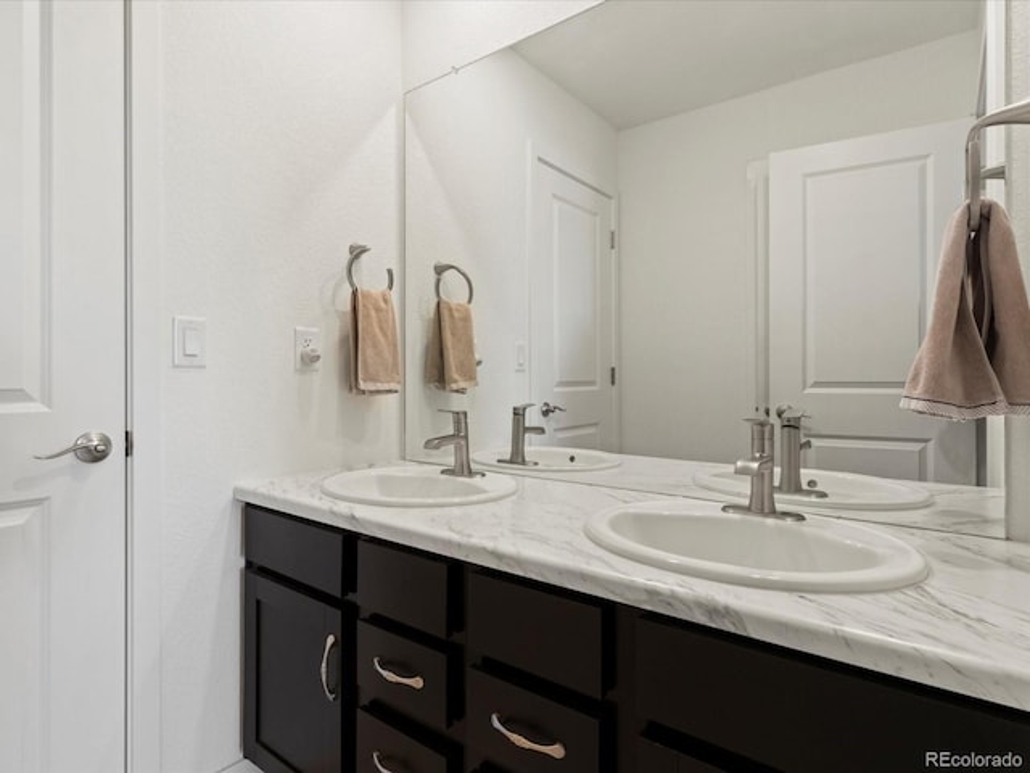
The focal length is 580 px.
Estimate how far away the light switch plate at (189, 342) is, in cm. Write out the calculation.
Opposite edges: (189, 317), (189, 368)
Actual span ≈ 12.0 cm
Span in pixels = 368 − 317 = 51 px
Depth = focal length × actual span ÷ span in pixels = 580 × 12.0 ÷ 51 = 136.5 cm
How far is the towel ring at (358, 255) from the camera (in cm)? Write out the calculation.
Opposite edges: (345, 270), (393, 270)
Actual span ≈ 14.2 cm
Span in pixels = 393 − 345 = 48 px
Depth = focal length × actual span ÷ span in pixels = 580 × 14.2 ÷ 48 = 171.6 cm
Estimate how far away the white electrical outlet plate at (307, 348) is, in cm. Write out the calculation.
Opposite edges: (308, 327), (307, 370)
Actual span ≈ 12.1 cm
Span in pixels = √((308 − 307)² + (370 − 327)²) = 43 px
Depth = focal length × actual span ÷ span in pixels = 580 × 12.1 ÷ 43 = 163.2 cm
